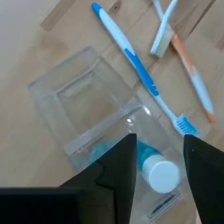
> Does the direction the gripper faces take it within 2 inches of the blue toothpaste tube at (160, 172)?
yes
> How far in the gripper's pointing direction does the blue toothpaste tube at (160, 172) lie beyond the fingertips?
0.028 meters
